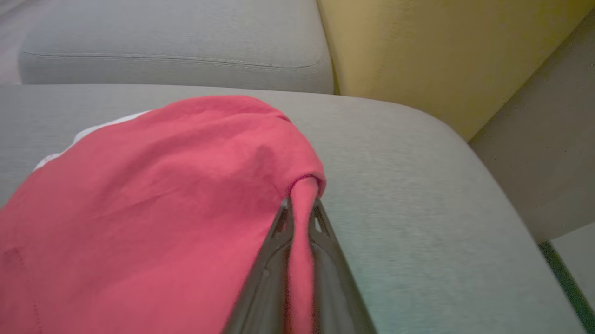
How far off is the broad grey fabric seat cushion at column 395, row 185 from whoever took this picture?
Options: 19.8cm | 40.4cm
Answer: 19.8cm
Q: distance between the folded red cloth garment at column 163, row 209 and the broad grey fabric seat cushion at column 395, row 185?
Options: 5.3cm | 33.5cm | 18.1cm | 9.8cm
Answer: 18.1cm
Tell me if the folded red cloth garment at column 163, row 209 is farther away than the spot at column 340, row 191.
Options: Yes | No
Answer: No
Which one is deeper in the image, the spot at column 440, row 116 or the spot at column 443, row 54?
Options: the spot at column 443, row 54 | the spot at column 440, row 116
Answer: the spot at column 440, row 116
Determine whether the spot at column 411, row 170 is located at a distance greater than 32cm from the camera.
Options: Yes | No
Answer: No
